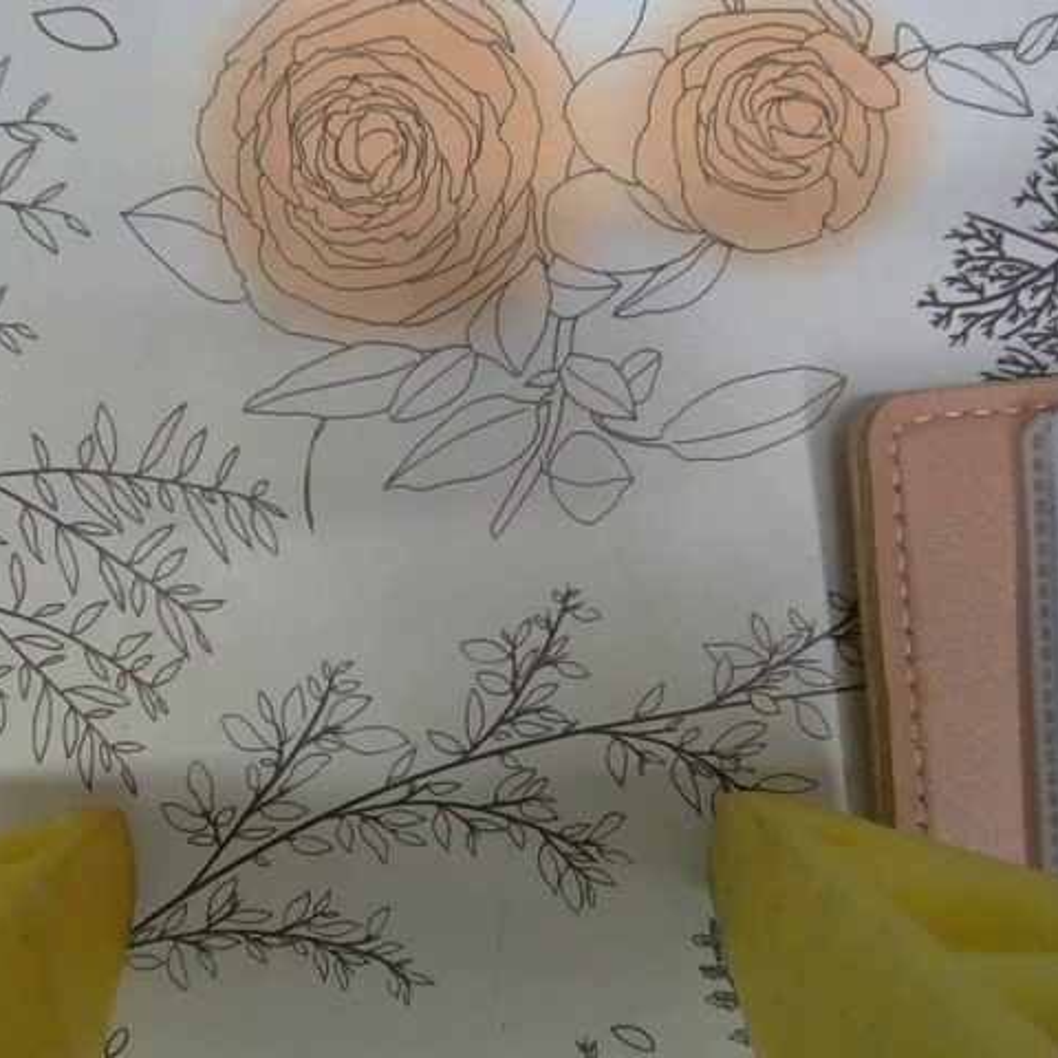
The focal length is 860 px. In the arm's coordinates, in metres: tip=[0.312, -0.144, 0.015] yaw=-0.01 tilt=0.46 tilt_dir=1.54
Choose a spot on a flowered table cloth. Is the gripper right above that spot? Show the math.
Flowered table cloth: pixel (263, 428)
Going straight down, the gripper lands at: (422, 840)
Gap right in the picture ≈ -0.016 m
Gap up in the picture ≈ 0.046 m
Picture right, in the arm's axes = (cos(yaw), sin(yaw)) = (cos(-0.01), sin(-0.01)) = (1.000, -0.010)
Picture up, in the arm's axes = (-sin(yaw), cos(yaw)) = (0.010, 1.000)
Move = gap right * picture right + gap up * picture up = -0.016 * (1.000, -0.010) + 0.046 * (0.010, 1.000) = (-0.016, 0.046) m
New position = tip + move = (0.312, -0.144) + (-0.016, 0.046) = (0.296, -0.098) m
Length of the move = sqrt((-0.016)^2 + 0.046^2) = 0.049 m
Lined up (within 0.02 m)? 0.049 >= 0.02, so no
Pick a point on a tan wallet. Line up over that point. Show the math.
Tan wallet: pixel (940, 463)
Going straight down, the gripper lands at: (422, 840)
Gap right in the picture ≈ 0.055 m
Gap up in the picture ≈ 0.041 m
Picture right, in the arm's axes = (cos(yaw), sin(yaw)) = (cos(-0.01), sin(-0.01)) = (1.000, -0.010)
Picture up, in the arm's axes = (-sin(yaw), cos(yaw)) = (0.010, 1.000)
Move = gap right * picture right + gap up * picture up = 0.055 * (1.000, -0.010) + 0.041 * (0.010, 1.000) = (0.055, 0.040) m
New position = tip + move = (0.312, -0.144) + (0.055, 0.040) = (0.367, -0.104) m
Length of the move = sqrt(0.055^2 + 0.040^2) = 0.068 m
Lined up before the move (within 0.02 m)? 0.068 >= 0.02, so no
